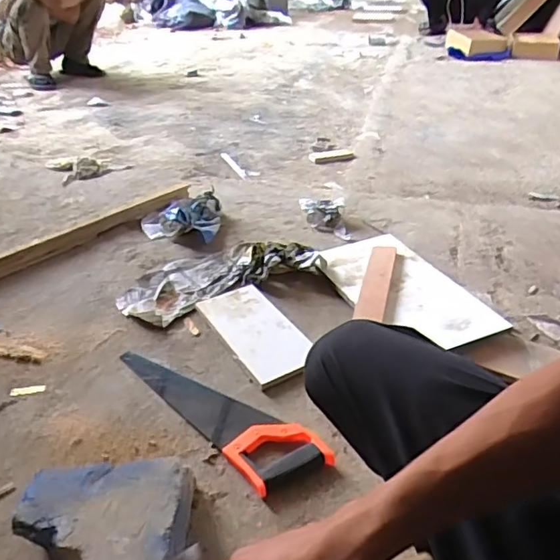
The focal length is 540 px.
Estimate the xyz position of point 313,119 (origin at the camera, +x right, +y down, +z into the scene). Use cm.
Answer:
(15.0, -71.8, 238.3)

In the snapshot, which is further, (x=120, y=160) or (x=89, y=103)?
(x=89, y=103)

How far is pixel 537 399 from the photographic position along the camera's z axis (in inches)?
14.88

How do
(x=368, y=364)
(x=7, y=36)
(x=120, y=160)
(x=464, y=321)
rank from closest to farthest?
(x=368, y=364) → (x=464, y=321) → (x=120, y=160) → (x=7, y=36)

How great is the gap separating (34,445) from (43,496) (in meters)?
0.170

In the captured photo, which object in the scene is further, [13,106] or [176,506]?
[13,106]

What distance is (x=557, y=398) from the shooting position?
0.372 m

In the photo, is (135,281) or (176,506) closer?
(176,506)

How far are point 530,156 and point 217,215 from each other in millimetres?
1251

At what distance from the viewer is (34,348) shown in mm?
1017

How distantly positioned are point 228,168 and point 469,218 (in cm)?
79.2

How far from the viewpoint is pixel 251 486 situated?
2.546ft

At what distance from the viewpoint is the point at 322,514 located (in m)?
0.738

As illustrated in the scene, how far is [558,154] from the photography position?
1.978 metres

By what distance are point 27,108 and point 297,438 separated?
1994 mm

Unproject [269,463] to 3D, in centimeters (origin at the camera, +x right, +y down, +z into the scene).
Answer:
(-1.5, 26.9, 79.3)

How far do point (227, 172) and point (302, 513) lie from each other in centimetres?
122.8

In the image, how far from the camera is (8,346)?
40.17 inches

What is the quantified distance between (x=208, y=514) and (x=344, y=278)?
58.0 centimetres

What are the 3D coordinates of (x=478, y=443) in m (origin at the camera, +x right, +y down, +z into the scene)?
(0.136, 0.112, 0.370)

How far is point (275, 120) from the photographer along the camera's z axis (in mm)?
2332

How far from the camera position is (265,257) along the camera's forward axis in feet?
3.890

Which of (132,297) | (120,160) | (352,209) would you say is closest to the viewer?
(132,297)
